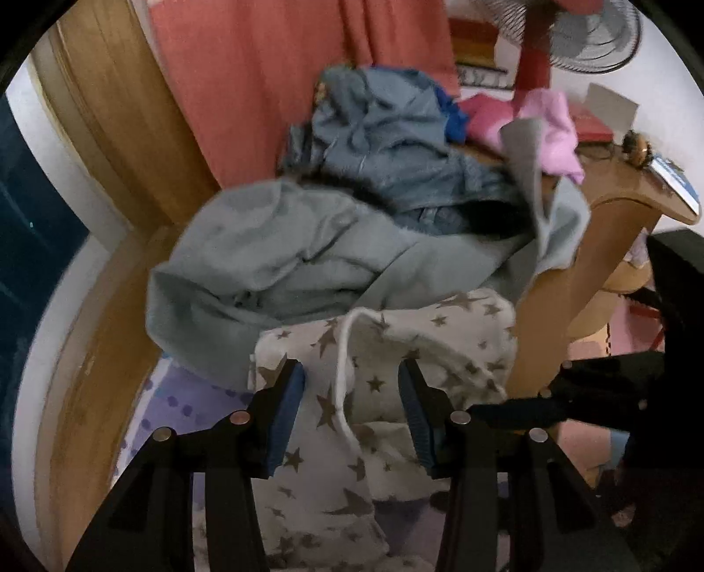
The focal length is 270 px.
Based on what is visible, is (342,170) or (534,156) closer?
(534,156)

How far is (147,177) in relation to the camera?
0.206 meters

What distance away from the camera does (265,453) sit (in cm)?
6.7

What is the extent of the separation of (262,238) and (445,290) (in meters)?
0.133

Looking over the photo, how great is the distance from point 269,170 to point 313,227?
0.231m

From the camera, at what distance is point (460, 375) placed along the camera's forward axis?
13.1 centimetres

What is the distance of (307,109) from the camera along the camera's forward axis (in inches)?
14.26

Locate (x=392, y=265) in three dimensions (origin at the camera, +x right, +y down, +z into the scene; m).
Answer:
(0.028, -0.022, 0.184)

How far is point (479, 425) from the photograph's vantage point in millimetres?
69

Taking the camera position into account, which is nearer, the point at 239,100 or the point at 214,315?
the point at 214,315

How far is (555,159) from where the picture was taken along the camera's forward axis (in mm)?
267

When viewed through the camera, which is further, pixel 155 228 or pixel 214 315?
pixel 155 228

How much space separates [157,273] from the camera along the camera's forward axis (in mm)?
166

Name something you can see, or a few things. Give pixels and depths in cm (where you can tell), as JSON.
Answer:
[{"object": "grey-green sweatshirt", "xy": [286, 260], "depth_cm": 19.1}, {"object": "white drawstring", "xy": [341, 387]}, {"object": "wooden footboard", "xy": [585, 246]}, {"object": "fan", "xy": [572, 34]}]

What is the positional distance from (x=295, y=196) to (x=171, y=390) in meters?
0.206

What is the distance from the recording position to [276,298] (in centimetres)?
19.5

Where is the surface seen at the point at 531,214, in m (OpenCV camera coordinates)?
(0.148, -0.068, 0.180)

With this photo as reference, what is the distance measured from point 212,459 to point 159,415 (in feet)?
0.676
